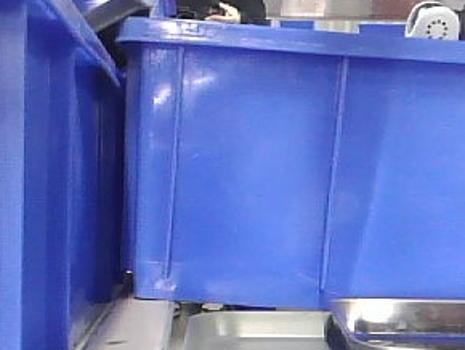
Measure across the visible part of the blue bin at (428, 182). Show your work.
True size ~ 16.1 cm
Opposite edges: (423, 295), (435, 41)
Apparent size = sqrt((435 - 423)**2 + (295 - 41)**2) = 254 px
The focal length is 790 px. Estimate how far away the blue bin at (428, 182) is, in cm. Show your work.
Depth = focal length * true size / apparent size = 790 * 16.1 / 254 = 50.1 cm
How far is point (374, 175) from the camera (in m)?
0.506
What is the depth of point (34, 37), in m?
0.270
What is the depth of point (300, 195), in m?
0.505
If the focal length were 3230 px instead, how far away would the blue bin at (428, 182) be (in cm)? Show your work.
Depth = focal length * true size / apparent size = 3230 * 16.1 / 254 = 204.7 cm
